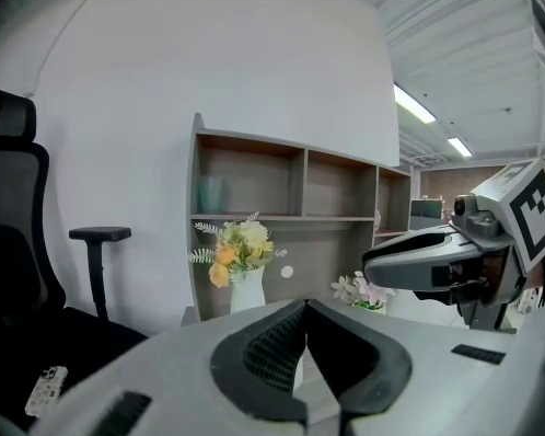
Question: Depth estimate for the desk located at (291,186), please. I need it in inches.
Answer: roughly 22 in

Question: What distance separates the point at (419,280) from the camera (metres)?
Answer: roughly 0.09 m

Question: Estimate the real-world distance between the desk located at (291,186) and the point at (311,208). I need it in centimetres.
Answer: roughly 13 cm

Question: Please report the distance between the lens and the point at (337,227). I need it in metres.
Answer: roughly 0.65 m

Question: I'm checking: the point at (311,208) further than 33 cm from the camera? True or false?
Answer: true

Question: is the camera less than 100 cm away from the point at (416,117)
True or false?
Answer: false

